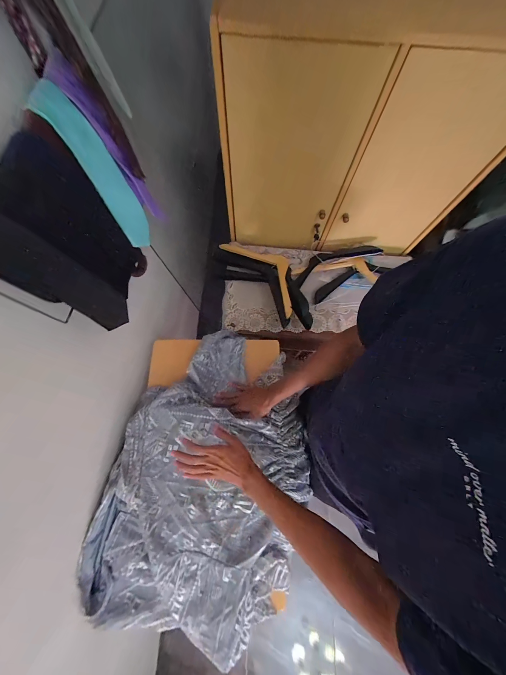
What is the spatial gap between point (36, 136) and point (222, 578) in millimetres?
824

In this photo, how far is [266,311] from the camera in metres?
0.87

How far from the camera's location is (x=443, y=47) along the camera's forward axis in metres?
0.40

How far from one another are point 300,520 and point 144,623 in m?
0.45

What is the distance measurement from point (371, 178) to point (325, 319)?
452 mm

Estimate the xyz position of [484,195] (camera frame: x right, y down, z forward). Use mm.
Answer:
(713, -437, 721)

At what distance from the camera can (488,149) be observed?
2.035ft

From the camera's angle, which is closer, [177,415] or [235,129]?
[177,415]

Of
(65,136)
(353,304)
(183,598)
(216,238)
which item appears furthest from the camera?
(216,238)

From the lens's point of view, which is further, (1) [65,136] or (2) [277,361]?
(2) [277,361]

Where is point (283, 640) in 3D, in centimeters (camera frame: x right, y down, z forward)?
(14.4, 145.6, 112.7)

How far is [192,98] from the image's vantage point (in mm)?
594

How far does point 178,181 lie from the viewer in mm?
791

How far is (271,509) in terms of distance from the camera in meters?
0.41

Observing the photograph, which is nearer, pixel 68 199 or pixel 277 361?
pixel 68 199

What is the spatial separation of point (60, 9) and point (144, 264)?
382 millimetres

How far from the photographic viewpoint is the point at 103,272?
17.81 inches

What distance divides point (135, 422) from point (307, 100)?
89.1 centimetres

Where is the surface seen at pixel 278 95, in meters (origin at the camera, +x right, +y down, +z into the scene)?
(0.060, -0.568, 0.549)

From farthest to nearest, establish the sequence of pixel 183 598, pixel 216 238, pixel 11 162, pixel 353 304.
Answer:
pixel 216 238, pixel 353 304, pixel 183 598, pixel 11 162

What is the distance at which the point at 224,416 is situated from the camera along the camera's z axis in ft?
1.96

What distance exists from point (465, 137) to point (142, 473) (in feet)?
3.79

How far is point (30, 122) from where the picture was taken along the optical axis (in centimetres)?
29.9
